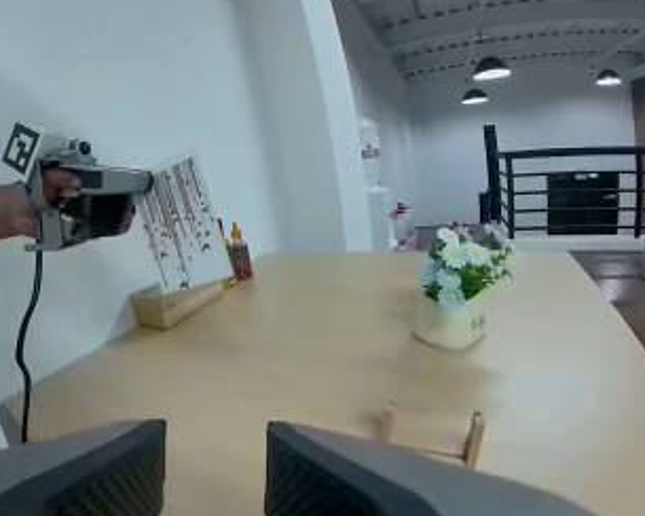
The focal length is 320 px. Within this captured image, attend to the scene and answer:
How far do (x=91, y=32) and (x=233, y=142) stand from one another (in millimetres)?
595

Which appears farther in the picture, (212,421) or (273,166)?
(273,166)

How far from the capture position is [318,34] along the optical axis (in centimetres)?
129.1

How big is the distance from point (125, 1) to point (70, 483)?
3.530 feet

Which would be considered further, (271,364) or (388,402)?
(271,364)

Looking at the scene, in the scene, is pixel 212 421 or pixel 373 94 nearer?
pixel 212 421

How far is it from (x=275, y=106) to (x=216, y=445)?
1.331 meters

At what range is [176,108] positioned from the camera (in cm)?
82.3

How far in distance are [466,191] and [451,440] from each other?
224.26 inches

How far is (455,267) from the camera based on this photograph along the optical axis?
457mm

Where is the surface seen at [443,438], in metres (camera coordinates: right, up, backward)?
(0.140, -0.190, -0.330)

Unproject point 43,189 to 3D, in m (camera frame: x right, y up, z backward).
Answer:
(-0.282, 0.077, -0.243)

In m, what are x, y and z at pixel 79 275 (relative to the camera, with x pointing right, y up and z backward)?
(-0.494, -0.036, -0.528)

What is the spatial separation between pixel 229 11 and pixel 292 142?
0.617 meters

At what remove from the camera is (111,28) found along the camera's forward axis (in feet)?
1.964

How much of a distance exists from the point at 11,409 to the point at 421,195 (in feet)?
19.117

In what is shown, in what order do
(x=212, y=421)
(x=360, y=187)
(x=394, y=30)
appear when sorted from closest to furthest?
(x=212, y=421), (x=360, y=187), (x=394, y=30)

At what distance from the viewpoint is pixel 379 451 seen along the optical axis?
8.9cm

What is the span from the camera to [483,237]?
0.525 m

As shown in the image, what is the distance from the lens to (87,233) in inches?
12.36

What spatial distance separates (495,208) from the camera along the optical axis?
3931 mm

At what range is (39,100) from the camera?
1.453 feet

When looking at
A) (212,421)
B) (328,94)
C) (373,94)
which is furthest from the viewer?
(373,94)
